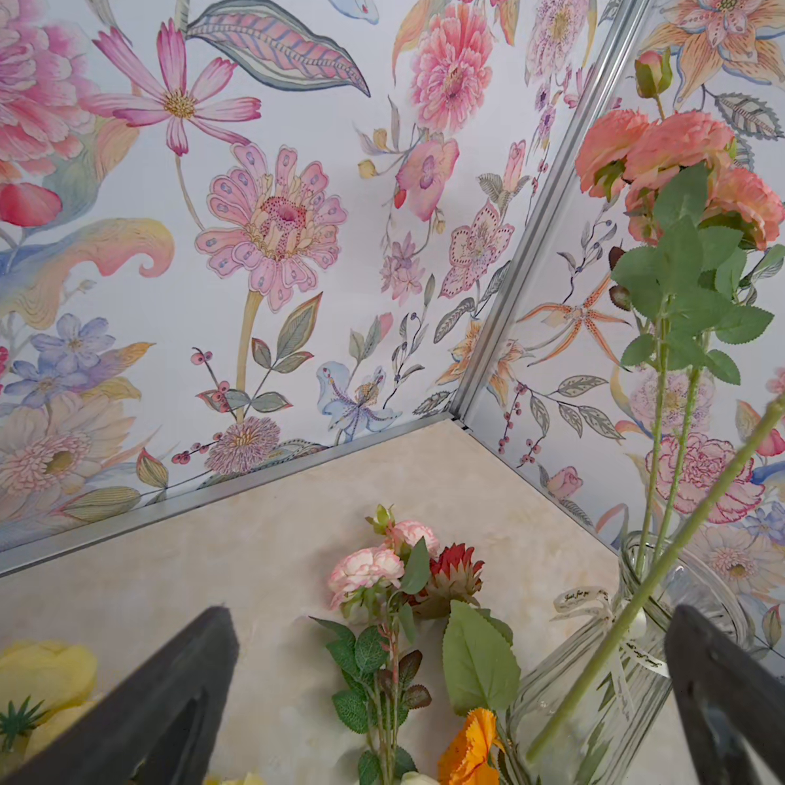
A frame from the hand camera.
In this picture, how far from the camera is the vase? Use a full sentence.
The z-distance from the camera to the vase is 34.9 centimeters.
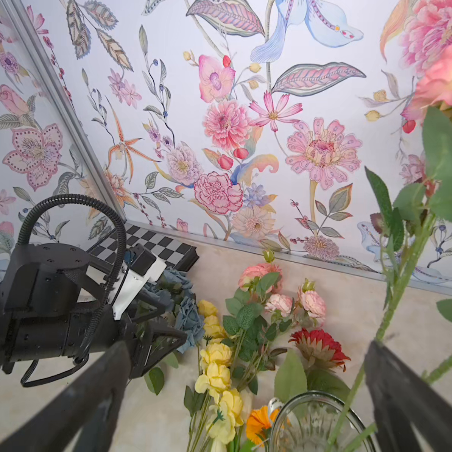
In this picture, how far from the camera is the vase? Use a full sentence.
The z-distance from the camera to the vase is 27.4 centimeters.
